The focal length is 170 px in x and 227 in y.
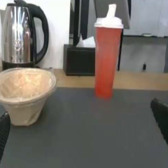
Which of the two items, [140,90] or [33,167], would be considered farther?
[140,90]

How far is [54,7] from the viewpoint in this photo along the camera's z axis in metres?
0.82

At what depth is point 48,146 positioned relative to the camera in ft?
1.06

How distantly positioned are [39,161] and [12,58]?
1.653 feet

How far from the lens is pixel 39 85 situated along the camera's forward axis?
480 millimetres

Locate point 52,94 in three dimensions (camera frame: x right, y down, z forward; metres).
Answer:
(-0.104, 0.027, 0.560)

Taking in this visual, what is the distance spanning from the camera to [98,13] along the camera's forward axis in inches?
80.31

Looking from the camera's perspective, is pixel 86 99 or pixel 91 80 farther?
pixel 91 80

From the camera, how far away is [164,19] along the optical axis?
2788 millimetres

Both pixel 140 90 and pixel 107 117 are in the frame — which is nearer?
pixel 107 117

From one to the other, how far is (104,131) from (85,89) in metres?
0.25

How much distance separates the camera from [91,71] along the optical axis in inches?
31.27

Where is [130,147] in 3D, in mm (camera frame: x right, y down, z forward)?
(92, 96, 351)

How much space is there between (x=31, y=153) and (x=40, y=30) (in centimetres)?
61.2

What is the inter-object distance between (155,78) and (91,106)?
1.641 feet

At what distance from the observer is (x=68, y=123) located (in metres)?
0.41

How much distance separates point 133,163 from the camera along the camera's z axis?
30.9 cm

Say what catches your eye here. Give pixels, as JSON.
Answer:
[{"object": "pulp bowl", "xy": [23, 94]}]
